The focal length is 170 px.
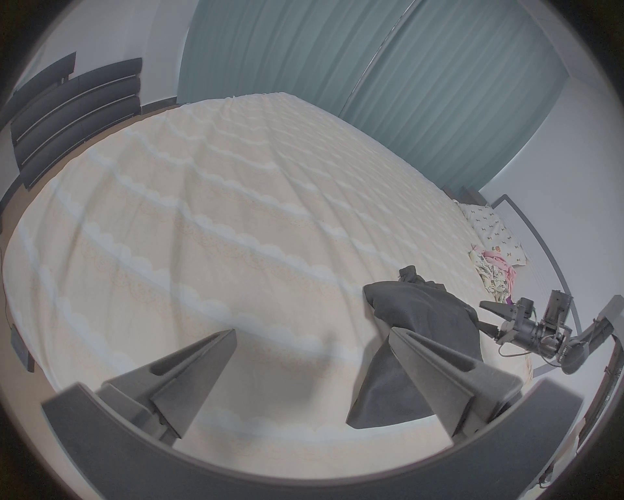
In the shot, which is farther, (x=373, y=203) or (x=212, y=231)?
(x=373, y=203)

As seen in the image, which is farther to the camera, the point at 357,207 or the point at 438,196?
the point at 438,196

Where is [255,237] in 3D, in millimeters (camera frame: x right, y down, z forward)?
(-60, -13, 177)

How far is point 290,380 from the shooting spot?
0.115m

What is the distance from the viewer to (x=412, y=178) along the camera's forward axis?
2.513 feet

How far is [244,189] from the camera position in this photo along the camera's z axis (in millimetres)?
211

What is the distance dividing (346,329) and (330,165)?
35.2cm

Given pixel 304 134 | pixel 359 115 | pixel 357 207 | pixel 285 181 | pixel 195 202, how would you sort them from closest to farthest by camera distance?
1. pixel 195 202
2. pixel 285 181
3. pixel 357 207
4. pixel 304 134
5. pixel 359 115

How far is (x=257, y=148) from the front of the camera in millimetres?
283

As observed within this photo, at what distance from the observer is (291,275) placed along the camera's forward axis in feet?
0.561

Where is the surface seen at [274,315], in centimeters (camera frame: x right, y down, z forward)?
(-3.2, 5.7, 14.1)

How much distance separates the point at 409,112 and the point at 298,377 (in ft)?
5.747

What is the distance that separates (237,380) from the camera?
10.0 cm

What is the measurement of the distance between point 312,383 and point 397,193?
535 mm

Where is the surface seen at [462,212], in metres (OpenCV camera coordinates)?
(1.318, -0.329, 1.139)

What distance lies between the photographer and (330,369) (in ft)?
0.433

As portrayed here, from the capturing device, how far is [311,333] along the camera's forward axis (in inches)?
5.74

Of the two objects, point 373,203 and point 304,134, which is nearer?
point 373,203

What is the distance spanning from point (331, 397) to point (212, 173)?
0.292m

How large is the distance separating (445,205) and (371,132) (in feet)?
2.929

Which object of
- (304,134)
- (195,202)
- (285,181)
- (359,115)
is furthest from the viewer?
(359,115)

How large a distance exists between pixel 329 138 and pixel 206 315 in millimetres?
602

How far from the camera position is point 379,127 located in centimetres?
118.8
